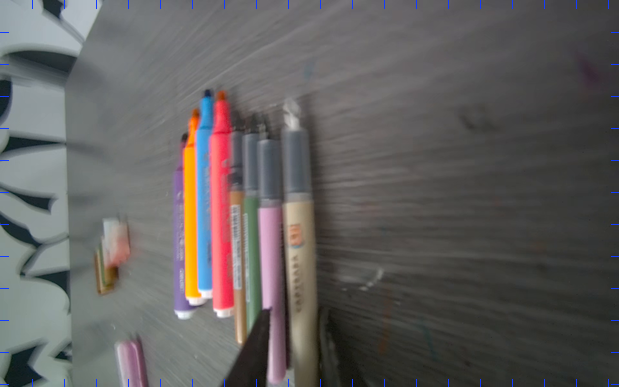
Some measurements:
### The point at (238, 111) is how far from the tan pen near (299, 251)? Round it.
4 inches.

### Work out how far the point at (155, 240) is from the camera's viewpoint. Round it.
8 inches.

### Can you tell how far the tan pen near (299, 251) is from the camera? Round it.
3 inches.

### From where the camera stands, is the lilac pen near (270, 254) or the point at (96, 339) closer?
The lilac pen near (270, 254).

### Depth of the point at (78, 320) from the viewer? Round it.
19 inches.

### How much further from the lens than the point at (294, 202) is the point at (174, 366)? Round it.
4 inches.

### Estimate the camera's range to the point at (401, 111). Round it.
3 inches.

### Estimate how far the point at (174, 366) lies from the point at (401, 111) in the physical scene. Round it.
10 inches.

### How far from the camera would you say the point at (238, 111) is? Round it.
5 inches.

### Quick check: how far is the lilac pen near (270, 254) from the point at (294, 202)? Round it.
1 inch.

